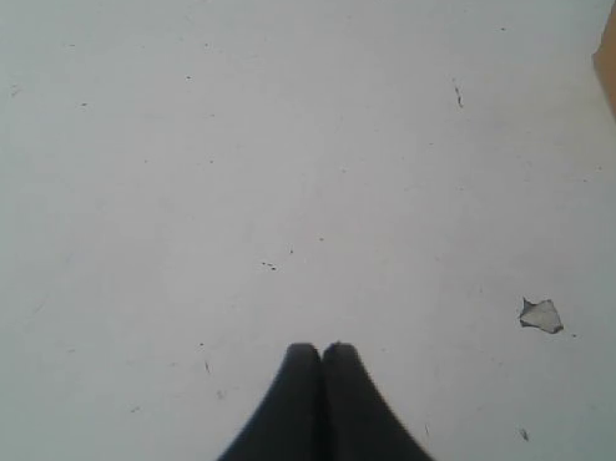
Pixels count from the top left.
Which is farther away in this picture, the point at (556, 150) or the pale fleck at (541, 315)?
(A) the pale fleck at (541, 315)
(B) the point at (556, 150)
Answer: B
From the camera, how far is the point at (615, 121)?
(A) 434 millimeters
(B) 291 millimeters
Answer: A
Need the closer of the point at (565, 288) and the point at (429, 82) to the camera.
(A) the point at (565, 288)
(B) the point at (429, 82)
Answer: A
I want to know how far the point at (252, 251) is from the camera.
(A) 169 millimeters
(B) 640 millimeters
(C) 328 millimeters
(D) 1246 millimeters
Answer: C
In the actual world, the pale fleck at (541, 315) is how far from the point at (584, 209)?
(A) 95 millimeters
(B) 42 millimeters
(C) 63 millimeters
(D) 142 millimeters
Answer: A
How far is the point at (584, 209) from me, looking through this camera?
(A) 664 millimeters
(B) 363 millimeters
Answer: B
